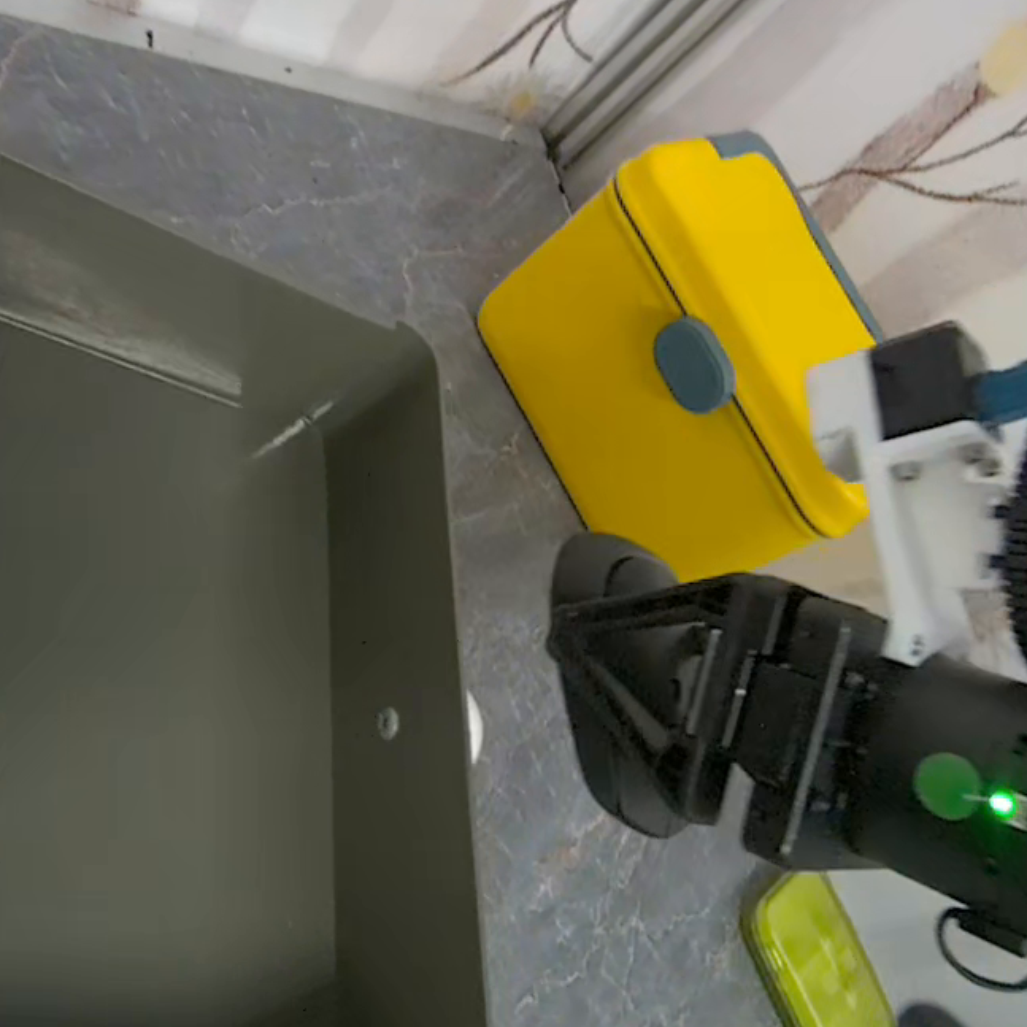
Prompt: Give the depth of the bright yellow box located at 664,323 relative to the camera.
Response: Approx. 56.2 cm

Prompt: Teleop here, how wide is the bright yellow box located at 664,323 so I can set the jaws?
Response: Approx. 20.0 cm

